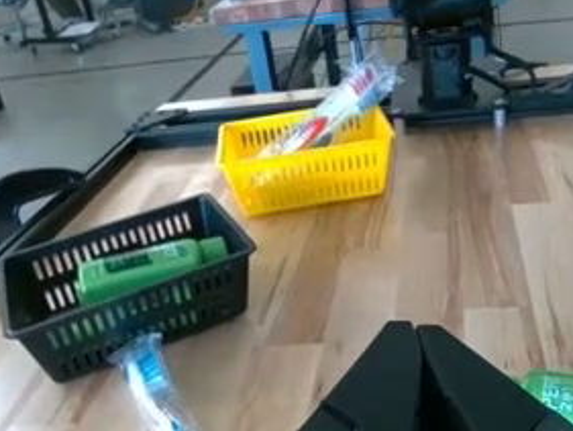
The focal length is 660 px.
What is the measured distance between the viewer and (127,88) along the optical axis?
4.472 metres

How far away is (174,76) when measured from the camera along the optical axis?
453.3cm

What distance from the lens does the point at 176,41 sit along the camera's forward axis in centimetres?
531.2

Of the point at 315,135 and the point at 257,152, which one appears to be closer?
the point at 315,135

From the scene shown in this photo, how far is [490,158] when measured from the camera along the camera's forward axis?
0.627m

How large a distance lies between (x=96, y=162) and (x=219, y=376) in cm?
40.5

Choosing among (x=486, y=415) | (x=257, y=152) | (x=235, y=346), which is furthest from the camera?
(x=257, y=152)

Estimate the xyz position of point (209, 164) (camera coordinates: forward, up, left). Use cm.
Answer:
(73.5, 5.5, 8.2)

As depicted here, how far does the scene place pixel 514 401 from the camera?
0.239ft

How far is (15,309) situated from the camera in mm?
430

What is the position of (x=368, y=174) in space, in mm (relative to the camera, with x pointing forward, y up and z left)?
(571, 35, -71)

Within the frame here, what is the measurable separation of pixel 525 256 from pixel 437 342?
396 mm

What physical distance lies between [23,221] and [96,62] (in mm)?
4848

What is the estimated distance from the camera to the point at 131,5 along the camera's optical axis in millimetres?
5537

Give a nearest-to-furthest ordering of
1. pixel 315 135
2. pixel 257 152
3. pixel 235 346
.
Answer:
pixel 235 346 → pixel 315 135 → pixel 257 152

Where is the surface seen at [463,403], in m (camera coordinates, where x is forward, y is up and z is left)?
(0.073, -0.022, -0.020)

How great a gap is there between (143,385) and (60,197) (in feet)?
1.072

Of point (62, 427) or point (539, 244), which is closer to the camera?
point (62, 427)

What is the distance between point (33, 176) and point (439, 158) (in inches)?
15.47

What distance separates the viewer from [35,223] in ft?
2.052

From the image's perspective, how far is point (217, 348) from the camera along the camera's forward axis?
0.433 meters

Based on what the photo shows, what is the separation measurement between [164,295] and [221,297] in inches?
1.52

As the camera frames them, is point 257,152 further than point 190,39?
No
